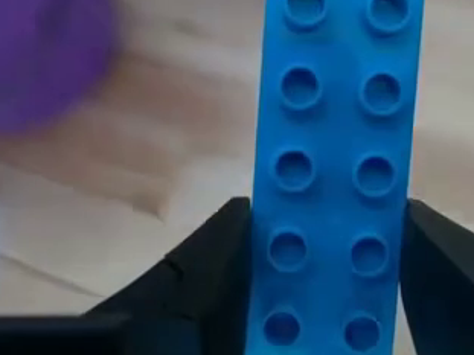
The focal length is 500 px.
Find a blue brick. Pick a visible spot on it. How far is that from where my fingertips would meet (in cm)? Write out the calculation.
Where the fingertips would meet: pixel (327, 219), depth ≈ 10.9 cm
Blue brick: pixel (342, 40), depth ≈ 9.6 cm
Forward = object depth − fingertip depth = 9.6 − 10.9 = -1.3 cm
Right of the fingertips ≈ 0.2 cm
Down from the fingertips ≈ -3.7 cm
Straight-line distance = √(forward² + right² + down²) = √((-1.3)² + 0.2² + (-3.7)²) = 3.9 cm
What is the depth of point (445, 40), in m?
0.251
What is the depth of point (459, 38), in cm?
25.0
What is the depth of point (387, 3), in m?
0.098
